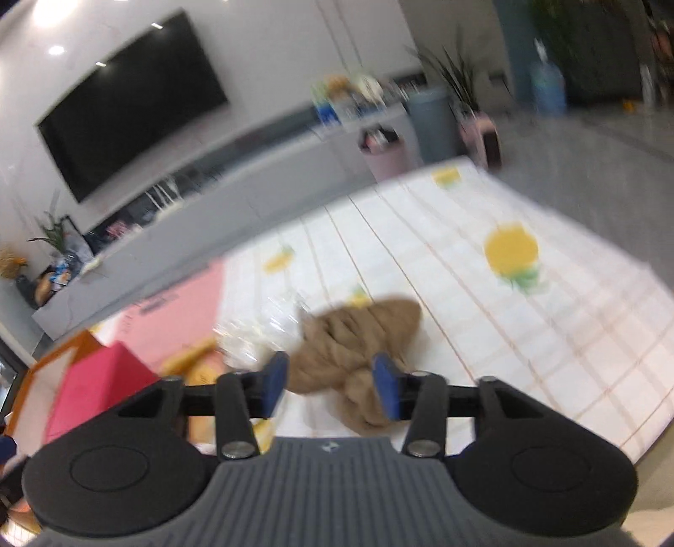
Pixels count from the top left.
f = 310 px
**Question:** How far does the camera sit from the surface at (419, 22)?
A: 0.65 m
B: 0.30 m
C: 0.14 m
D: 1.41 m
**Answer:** D

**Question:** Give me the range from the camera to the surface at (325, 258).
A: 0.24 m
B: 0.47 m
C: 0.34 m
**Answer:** B

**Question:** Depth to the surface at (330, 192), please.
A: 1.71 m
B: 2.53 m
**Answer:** A

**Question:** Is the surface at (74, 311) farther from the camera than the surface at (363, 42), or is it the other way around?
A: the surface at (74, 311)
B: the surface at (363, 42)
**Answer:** A

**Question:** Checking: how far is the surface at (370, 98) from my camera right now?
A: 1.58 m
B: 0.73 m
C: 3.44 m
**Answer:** A

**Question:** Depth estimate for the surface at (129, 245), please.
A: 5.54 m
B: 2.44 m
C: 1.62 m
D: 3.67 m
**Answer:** C

